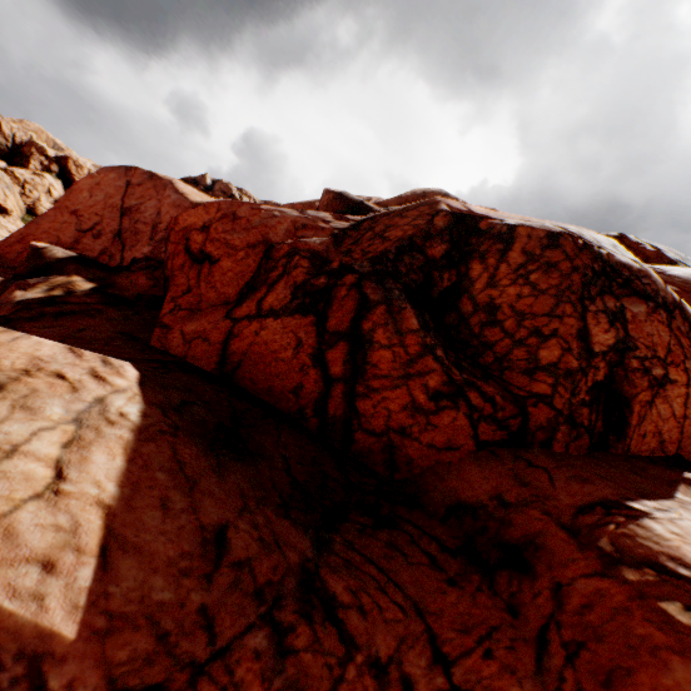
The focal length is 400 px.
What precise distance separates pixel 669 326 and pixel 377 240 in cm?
818

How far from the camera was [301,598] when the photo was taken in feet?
18.1

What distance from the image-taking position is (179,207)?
25619mm

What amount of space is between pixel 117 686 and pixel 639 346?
40.0 ft

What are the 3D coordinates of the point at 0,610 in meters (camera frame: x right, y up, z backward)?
(-3.33, -2.56, -3.64)

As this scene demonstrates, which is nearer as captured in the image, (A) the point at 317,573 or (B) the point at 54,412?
(B) the point at 54,412

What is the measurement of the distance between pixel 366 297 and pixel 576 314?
5212mm

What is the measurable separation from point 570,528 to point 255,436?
6.22m

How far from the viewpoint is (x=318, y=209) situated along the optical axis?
83.7 ft

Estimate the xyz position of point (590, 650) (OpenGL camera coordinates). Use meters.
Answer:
(3.70, -4.63, -6.06)

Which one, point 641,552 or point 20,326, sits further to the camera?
point 20,326

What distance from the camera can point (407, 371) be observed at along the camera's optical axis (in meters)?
9.81

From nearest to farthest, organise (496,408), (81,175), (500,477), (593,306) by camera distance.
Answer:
(500,477) → (496,408) → (593,306) → (81,175)

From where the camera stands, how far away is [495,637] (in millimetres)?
6449

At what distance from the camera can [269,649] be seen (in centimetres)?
514

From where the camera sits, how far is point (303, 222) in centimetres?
1325

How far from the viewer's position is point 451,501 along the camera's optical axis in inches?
347

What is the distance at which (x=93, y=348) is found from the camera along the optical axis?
33.6ft

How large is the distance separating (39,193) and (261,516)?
60223mm

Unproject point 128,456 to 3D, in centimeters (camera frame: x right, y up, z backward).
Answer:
(-304, -155, -542)

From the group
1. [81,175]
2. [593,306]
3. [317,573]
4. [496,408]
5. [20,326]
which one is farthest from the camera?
[81,175]

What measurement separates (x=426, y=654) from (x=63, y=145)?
7732 cm

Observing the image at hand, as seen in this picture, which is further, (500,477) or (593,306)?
(593,306)
